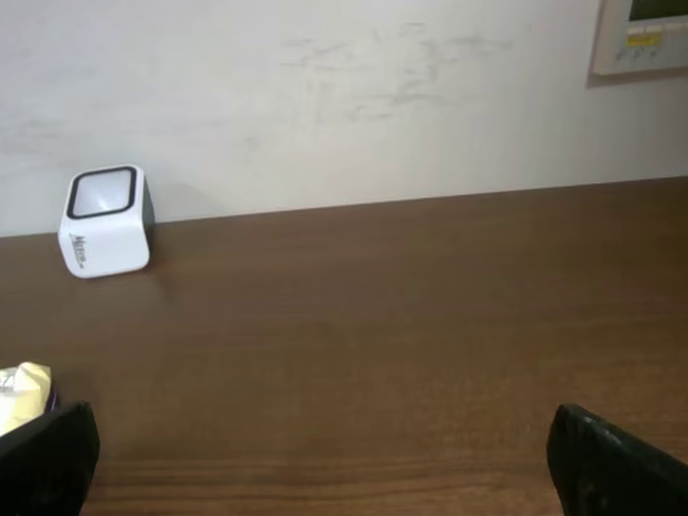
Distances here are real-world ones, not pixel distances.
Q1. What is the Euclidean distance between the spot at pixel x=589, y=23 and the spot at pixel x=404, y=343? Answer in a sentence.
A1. My estimate is 45 centimeters.

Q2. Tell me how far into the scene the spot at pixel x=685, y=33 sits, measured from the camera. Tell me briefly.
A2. About 55 centimeters from the camera.

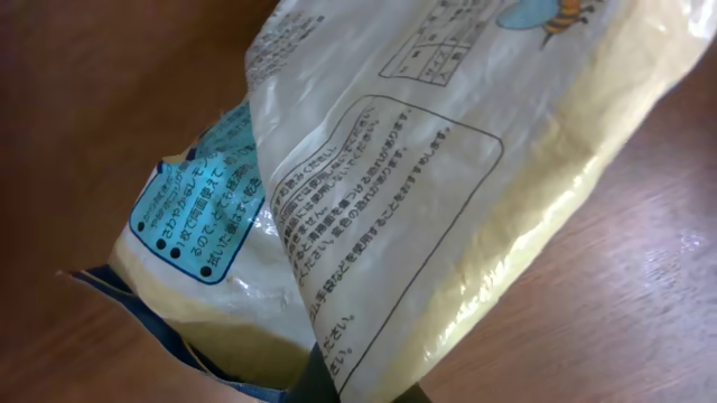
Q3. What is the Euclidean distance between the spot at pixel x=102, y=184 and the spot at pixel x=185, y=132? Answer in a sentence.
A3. My estimate is 5 centimeters.

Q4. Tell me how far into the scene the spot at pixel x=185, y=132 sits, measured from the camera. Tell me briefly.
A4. About 18 centimeters from the camera.

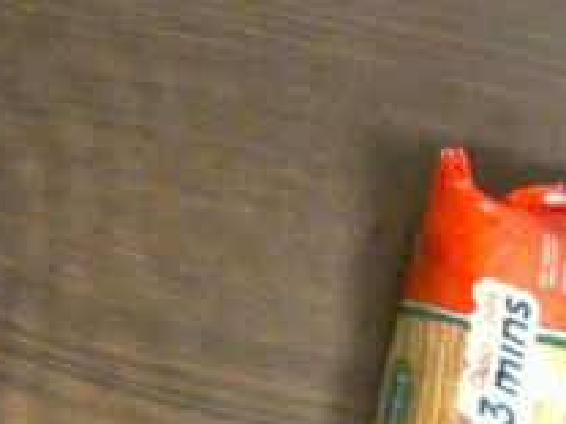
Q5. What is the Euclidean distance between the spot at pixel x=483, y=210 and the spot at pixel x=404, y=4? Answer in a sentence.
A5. My estimate is 12 centimeters.

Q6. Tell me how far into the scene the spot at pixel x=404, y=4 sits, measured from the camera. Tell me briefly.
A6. About 43 centimeters from the camera.

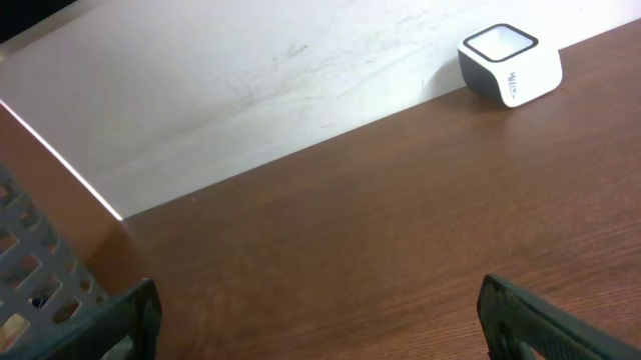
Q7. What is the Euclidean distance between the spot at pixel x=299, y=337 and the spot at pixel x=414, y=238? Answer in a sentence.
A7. My estimate is 15 centimeters.

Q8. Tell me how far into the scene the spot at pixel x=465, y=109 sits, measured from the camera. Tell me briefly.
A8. About 51 centimeters from the camera.

